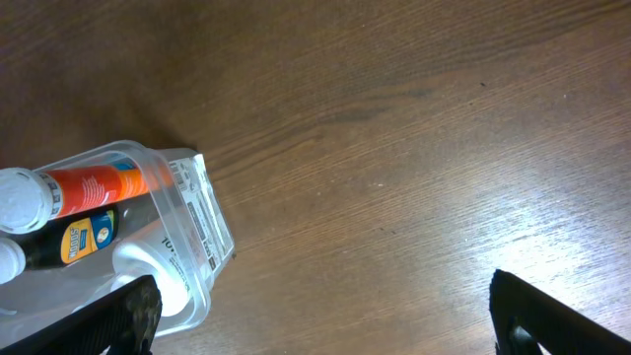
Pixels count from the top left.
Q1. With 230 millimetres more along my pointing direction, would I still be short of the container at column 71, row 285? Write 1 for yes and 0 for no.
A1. 0

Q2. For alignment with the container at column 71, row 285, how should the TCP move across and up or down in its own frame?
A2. left: 10.0 inches / down: 6.7 inches

